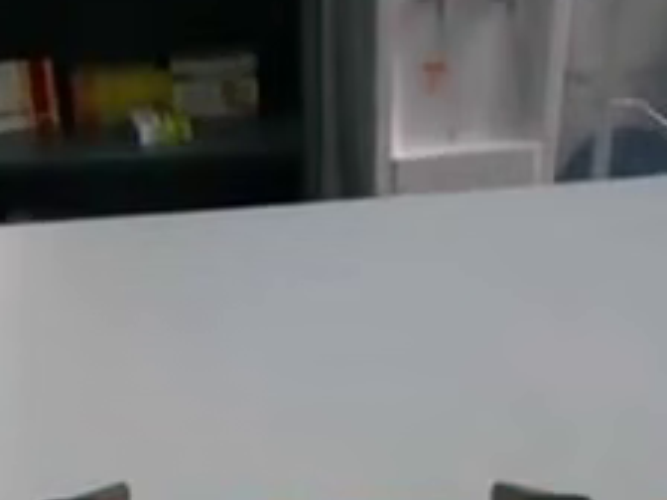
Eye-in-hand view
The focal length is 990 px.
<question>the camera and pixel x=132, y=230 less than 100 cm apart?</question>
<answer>Yes.</answer>
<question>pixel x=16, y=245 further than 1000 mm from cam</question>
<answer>No.</answer>
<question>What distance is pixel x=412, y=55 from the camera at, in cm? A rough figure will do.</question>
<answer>About 146 cm.</answer>
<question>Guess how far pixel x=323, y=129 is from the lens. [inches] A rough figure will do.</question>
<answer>About 65 in.</answer>
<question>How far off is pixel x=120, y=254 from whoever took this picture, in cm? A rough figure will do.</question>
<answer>About 47 cm.</answer>
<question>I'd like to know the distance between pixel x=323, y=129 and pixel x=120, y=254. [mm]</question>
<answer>About 1203 mm.</answer>
